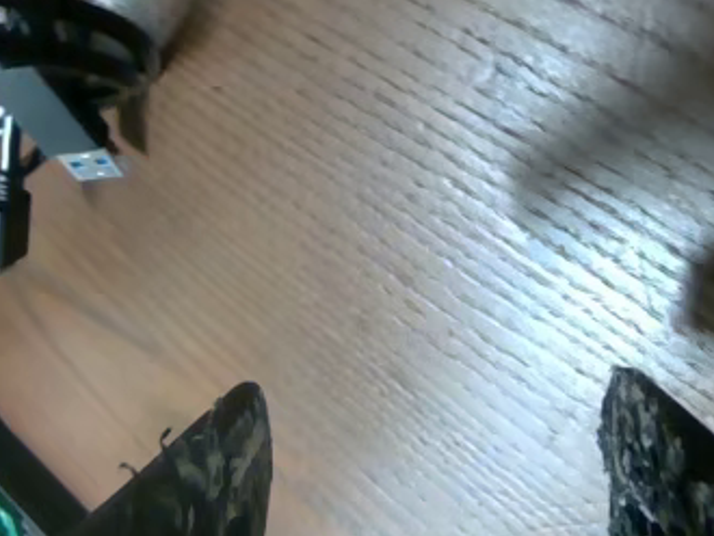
Question: Left or right of the gripper: the black plug @ (5, 232)?
Answer: left

Question: Measured only along the gripper's pointing direction, how far away from the fingertips is the black plug @ (5, 232)? Measure in meters.
Answer: 0.091 m

